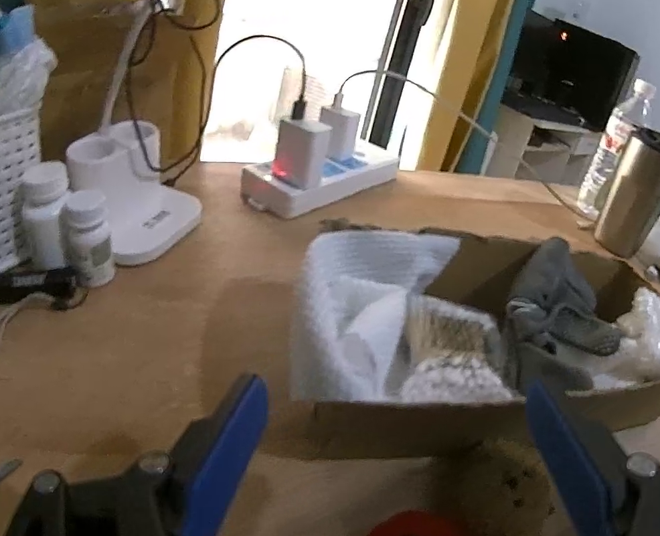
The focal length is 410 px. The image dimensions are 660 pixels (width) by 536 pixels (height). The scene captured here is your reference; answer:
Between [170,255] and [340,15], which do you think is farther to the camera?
[340,15]

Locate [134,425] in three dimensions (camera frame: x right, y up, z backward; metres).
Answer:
(-0.104, -0.079, -0.183)

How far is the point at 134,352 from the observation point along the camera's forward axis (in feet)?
0.72

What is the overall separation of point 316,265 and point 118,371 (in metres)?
0.13

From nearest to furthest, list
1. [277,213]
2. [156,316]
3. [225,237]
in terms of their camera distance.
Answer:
[156,316], [225,237], [277,213]

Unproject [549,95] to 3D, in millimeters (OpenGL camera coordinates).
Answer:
(993, 824, -1596)

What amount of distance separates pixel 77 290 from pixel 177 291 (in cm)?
7.5

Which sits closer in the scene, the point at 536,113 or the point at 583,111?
the point at 536,113

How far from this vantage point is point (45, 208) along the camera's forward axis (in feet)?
0.72

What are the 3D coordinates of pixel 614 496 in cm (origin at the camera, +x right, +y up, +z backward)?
(5.2, -4.4, -5.5)

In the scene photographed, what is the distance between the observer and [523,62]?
1.47 metres

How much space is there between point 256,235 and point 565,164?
5.450 feet

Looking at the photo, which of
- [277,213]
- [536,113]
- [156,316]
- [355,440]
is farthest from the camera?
[536,113]

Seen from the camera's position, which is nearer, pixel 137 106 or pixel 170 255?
pixel 170 255

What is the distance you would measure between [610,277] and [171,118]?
434 mm

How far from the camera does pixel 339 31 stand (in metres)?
1.51

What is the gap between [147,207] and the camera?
12.53 inches

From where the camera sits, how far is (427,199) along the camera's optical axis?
457mm

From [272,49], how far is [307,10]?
0.40 meters

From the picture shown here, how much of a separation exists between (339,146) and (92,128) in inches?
9.94

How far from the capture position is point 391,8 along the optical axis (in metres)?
1.08

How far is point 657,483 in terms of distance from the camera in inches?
2.08

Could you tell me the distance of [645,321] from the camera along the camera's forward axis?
0.22m
